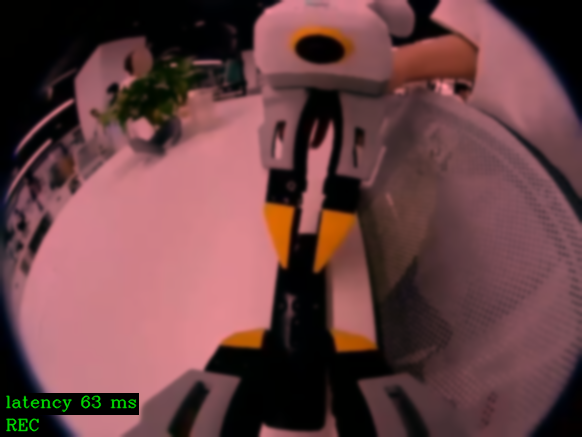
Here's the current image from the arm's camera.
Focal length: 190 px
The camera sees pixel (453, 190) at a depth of 11.7 cm.
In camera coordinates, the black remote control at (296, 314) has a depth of 11.2 cm.
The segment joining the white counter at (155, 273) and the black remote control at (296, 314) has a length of 15.8 cm.
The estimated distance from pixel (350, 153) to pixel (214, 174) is 25.3 cm.
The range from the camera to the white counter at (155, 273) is 15.7 cm.
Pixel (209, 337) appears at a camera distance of 12.2 cm.
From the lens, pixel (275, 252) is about 17.7 cm away.
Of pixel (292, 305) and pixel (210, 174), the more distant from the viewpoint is pixel (210, 174).
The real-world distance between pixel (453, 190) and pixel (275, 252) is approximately 16.8 cm.
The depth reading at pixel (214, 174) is 28.2 cm.
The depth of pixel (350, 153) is 10.3 cm.
